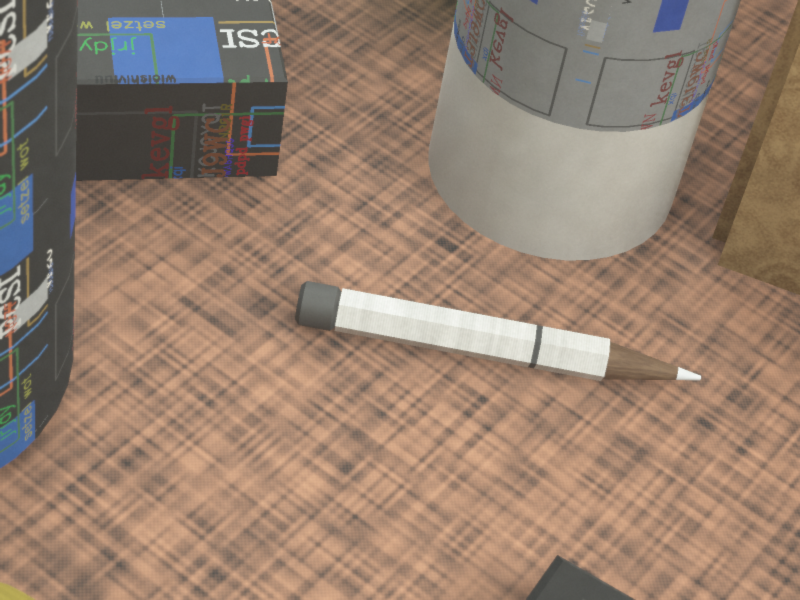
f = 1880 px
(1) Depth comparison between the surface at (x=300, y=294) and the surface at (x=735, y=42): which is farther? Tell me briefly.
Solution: The surface at (x=735, y=42), I'd say.
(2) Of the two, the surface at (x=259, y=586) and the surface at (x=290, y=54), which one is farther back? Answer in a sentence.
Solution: That's the surface at (x=290, y=54).
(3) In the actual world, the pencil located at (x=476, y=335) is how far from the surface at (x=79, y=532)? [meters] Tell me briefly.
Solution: Estimated: 0.095 m.
